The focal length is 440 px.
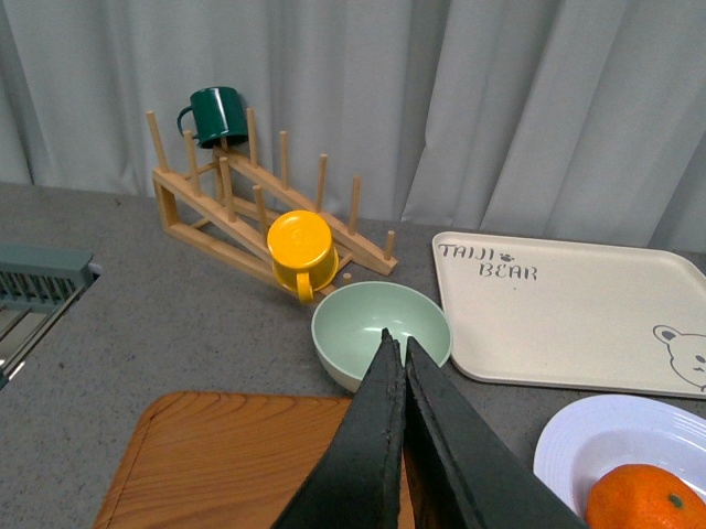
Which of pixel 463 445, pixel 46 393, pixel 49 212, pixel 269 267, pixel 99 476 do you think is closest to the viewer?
pixel 463 445

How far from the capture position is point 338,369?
38.0 cm

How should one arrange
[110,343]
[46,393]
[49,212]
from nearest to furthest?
[46,393] < [110,343] < [49,212]

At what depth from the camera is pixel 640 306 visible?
575mm

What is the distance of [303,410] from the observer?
39.5 centimetres

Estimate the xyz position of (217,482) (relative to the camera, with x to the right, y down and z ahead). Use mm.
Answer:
(-104, 163, 340)

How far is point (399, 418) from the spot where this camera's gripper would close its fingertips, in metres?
0.030

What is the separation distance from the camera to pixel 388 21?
529 millimetres

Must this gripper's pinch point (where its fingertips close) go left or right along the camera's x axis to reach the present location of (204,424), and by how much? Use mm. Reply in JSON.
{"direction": "left", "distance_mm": 138}

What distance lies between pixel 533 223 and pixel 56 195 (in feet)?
2.513

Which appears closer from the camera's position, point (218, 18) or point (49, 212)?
point (218, 18)

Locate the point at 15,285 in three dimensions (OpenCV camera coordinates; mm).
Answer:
(-457, 19, 592)

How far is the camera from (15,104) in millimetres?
670

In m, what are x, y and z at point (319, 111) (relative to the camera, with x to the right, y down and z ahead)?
(-0.046, -0.223, 0.614)

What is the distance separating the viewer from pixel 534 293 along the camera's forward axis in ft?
1.897

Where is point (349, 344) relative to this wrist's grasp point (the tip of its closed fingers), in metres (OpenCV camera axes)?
(-0.014, 0.057, 0.359)

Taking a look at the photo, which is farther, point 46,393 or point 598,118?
point 598,118

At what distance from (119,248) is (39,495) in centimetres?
34.9

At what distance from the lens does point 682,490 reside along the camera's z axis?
0.988 feet

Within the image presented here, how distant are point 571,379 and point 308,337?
28.5 cm

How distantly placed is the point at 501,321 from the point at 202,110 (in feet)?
1.598

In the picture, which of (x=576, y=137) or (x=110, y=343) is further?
(x=576, y=137)

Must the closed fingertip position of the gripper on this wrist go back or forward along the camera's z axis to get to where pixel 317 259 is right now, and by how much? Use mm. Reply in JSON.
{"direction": "forward", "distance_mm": 346}

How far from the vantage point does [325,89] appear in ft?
1.955

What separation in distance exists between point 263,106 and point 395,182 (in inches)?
8.64

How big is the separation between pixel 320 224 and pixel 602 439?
12.95 inches

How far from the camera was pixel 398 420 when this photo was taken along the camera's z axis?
0.235 ft
